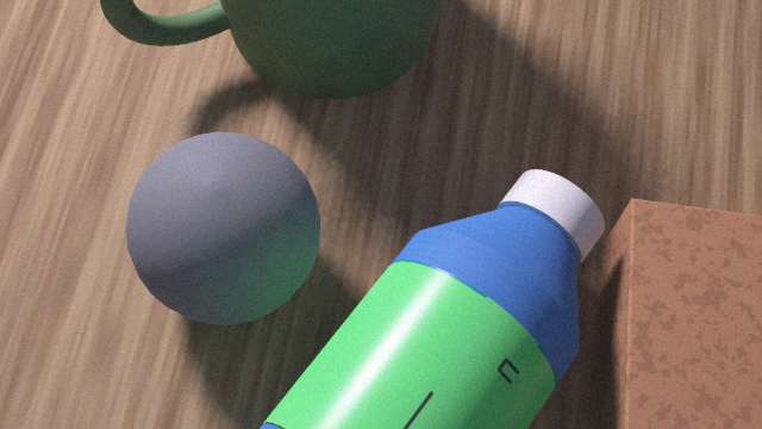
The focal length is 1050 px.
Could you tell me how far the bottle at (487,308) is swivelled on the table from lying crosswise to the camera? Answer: approximately 53 degrees
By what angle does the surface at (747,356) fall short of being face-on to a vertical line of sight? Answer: approximately 0 degrees
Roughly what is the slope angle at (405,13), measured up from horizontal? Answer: approximately 87 degrees
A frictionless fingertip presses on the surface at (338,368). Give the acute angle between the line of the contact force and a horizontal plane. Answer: approximately 49 degrees
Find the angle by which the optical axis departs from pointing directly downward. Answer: approximately 25 degrees
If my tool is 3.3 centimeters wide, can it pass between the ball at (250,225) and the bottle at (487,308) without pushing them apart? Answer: no
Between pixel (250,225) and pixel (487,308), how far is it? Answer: approximately 6.7 centimeters
